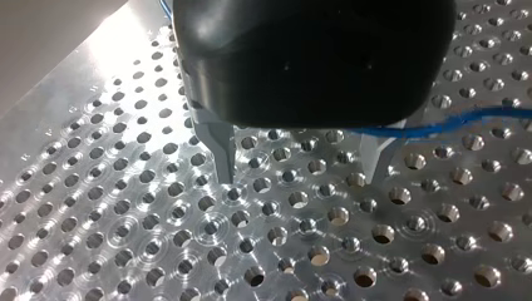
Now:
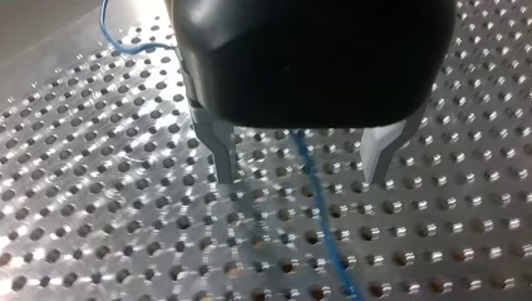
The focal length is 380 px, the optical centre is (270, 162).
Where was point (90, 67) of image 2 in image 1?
[112, 97]
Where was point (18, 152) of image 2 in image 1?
[57, 217]
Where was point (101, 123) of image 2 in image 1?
[152, 157]
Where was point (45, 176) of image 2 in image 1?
[105, 237]
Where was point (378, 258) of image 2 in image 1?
out of view
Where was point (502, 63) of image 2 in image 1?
out of view
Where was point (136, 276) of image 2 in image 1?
out of view
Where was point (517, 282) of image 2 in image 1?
out of view
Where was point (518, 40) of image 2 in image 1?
out of view
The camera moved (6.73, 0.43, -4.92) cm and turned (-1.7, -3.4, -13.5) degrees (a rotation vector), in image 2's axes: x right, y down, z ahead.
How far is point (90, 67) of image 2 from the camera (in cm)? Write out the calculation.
In image 1: (112, 97)
Lens distortion: small
Without the rotation = (112, 97) rotated by (1.7, 3.4, 13.5) degrees = (157, 55)
Shift in x = 157 - 90 = 67 px
Pixels from centre = 157 - 270 = -113 px
Depth = (focal length * move right - pixels from centre * move ahead) / shift = (380 * 6.73 - (-113) * (-4.92)) / 67 = (2557.4 - 555.96) / 67 = 2001.44 / 67 = 29.9 cm
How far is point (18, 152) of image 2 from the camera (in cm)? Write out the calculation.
In image 1: (57, 217)
Lens distortion: small
Without the rotation = (57, 217) rotated by (1.7, 3.4, 13.5) degrees = (81, 157)
Shift in x = 81 - 18 = 63 px
Pixels from centre = 81 - 270 = -189 px
Depth = (focal length * move right - pixels from centre * move ahead) / shift = (380 * 6.73 - (-189) * (-4.92)) / 63 = (2557.4 - 929.88) / 63 = 1627.52 / 63 = 25.8 cm
